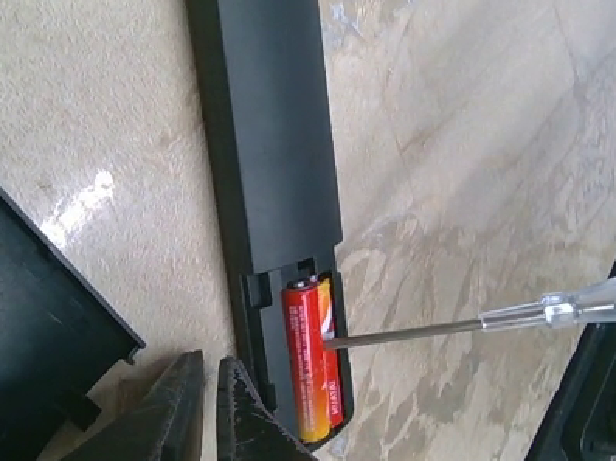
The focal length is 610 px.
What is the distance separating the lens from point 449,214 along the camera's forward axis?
235mm

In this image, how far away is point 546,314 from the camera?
0.156 metres

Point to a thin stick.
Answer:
(435, 331)

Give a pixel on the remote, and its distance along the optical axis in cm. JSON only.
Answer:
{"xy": [255, 97], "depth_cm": 14.6}

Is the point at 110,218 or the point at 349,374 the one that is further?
the point at 349,374

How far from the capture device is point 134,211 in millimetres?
136

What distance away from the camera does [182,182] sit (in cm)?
14.5

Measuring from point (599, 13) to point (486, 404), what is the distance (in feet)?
0.690

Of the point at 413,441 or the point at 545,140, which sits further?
the point at 545,140

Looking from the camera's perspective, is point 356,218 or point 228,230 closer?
point 228,230

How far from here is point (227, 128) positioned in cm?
14.4

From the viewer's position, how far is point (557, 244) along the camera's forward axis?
1.016 feet

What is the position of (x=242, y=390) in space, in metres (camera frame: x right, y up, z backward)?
(-0.013, -0.033, -0.121)

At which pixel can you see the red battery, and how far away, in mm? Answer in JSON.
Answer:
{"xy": [306, 360], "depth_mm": 157}

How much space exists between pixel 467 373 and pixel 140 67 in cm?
18.1

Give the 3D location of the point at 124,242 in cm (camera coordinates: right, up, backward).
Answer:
(-4.2, -0.3, -13.4)

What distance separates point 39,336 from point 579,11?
0.982ft

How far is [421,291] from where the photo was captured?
223mm

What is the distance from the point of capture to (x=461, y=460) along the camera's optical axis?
9.90 inches

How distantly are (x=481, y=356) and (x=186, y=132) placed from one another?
17.1 centimetres
